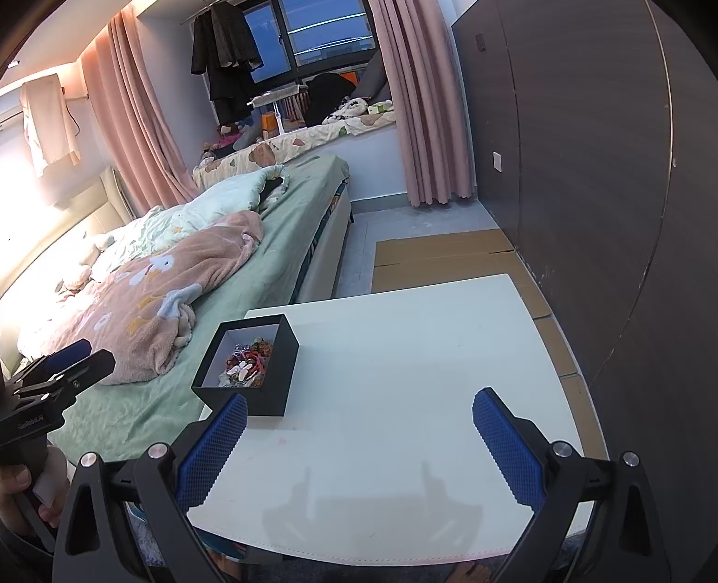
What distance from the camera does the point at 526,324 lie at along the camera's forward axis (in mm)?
320

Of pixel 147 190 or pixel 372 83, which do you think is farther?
pixel 147 190

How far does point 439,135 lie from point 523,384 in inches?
61.15

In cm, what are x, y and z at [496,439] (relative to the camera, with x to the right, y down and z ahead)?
(4.7, 5.0, 8.0)

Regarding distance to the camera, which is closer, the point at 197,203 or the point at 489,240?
the point at 197,203

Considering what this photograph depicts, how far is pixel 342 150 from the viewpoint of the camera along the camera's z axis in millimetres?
1676

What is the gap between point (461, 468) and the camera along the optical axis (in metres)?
0.213

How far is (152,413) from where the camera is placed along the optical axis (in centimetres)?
33.9

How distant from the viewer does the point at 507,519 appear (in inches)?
6.26

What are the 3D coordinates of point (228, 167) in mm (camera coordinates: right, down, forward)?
(-927, -903, 1759)

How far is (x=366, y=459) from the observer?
24.4 cm

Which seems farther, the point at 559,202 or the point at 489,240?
the point at 489,240

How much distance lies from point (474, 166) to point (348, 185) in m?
0.837

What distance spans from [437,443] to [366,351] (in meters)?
0.153

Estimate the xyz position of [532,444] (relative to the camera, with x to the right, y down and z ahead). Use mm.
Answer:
(51, 44, 64)

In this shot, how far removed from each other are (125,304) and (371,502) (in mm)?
672

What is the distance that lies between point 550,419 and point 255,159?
2.035 metres

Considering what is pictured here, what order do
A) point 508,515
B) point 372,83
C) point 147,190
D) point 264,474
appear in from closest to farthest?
1. point 508,515
2. point 264,474
3. point 372,83
4. point 147,190

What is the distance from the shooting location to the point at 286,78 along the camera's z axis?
207.6 centimetres

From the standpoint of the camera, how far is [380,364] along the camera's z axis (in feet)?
1.107

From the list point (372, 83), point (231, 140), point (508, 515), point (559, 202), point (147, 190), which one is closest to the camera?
point (508, 515)

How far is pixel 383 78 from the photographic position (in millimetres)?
1540

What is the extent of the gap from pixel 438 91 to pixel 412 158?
1.502 ft
